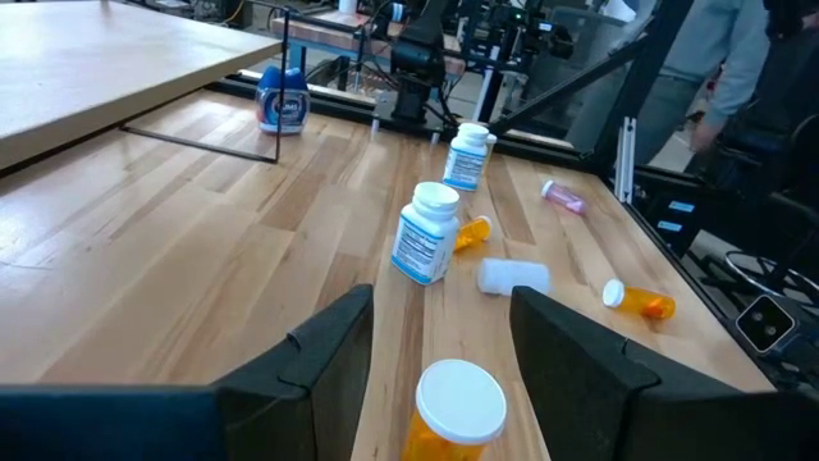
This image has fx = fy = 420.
From the wrist camera's view, which side of the orange white-capped bottle located at (x=632, y=300) faces away from the gripper: right or left?
=> Right.
For a time-of-flight sensor at the lens, would the white cap located at (x=458, y=392) or the orange white-capped bottle located at (x=632, y=300) return its echo later? Answer the white cap located at (x=458, y=392) or the orange white-capped bottle located at (x=632, y=300).
=> The orange white-capped bottle.
If you scanned the image starting at its left edge, which would you reach last, the white cap located at (x=458, y=392) or the orange white-capped bottle located at (x=632, y=300)?
=> The orange white-capped bottle.
